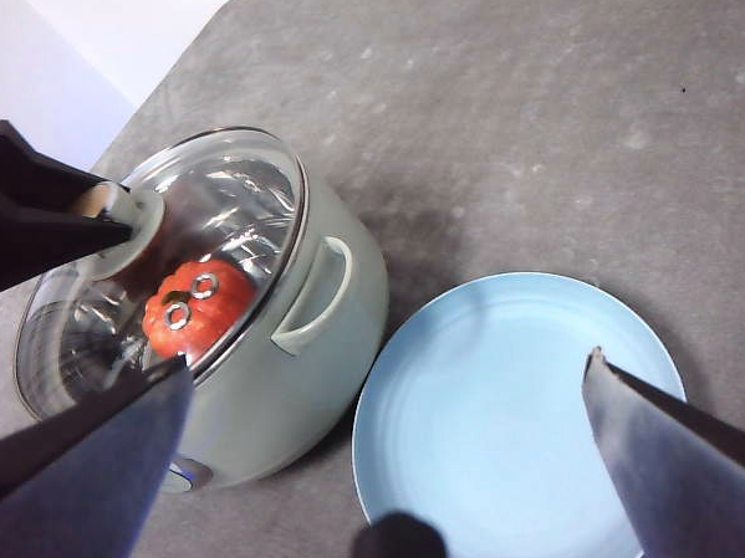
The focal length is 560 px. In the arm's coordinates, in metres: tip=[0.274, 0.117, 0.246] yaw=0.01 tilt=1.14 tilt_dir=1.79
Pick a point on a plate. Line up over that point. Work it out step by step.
Plate: at (518, 425)
Where the gripper would land: below the image
Gap right in the image ≈ -0.010 m
Gap up in the image ≈ 0.086 m
Image right, in the arm's axes = (cos(yaw), sin(yaw)) = (cos(0.01), sin(0.01)) = (1.000, 0.010)
Image up, in the arm's axes = (-sin(yaw), cos(yaw)) = (-0.010, 1.000)
Move = gap right × image right + gap up × image up = -0.010 × (1.000, 0.010) + 0.086 × (-0.010, 1.000) = (-0.011, 0.086) m
Target = tip + move = (0.274, 0.117) + (-0.011, 0.086) = (0.263, 0.203) m
Length of the move = √((-0.011)² + 0.086²) = 0.087 m
Lined up to begin with (within 0.02 m)? 0.087 ≥ 0.02, so no
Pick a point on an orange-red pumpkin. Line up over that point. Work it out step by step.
Orange-red pumpkin: at (197, 308)
Where the gripper would land: below the image
Gap right in the image ≈ -0.201 m
Gap up in the image ≈ 0.163 m
Image right, in the arm's axes = (cos(yaw), sin(yaw)) = (cos(0.01), sin(0.01)) = (1.000, 0.010)
Image up, in the arm's axes = (-sin(yaw), cos(yaw)) = (-0.010, 1.000)
Move = gap right × image right + gap up × image up = -0.201 × (1.000, 0.010) + 0.163 × (-0.010, 1.000) = (-0.203, 0.161) m
Target = tip + move = (0.274, 0.117) + (-0.203, 0.161) = (0.071, 0.278) m
Length of the move = √((-0.203)² + 0.161²) = 0.259 m
Lined up to begin with (within 0.02 m)? 0.259 ≥ 0.02, so no
